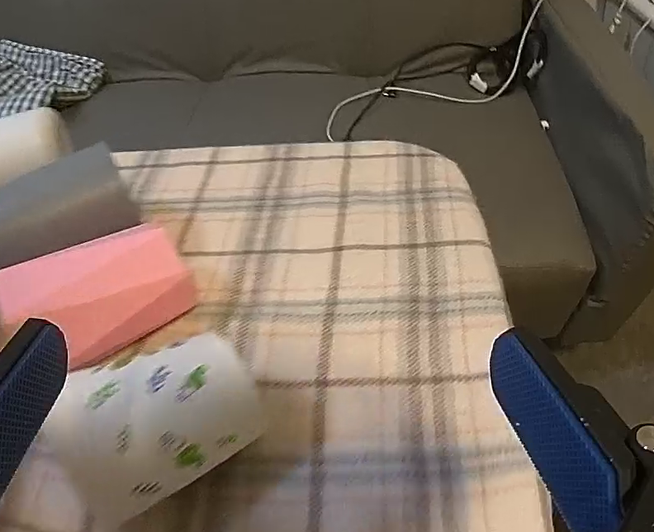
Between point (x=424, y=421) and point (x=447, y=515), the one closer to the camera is point (x=447, y=515).
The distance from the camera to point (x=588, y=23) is 67.2 centimetres.
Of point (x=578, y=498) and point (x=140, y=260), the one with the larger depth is point (x=140, y=260).
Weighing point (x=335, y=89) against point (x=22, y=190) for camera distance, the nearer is point (x=22, y=190).
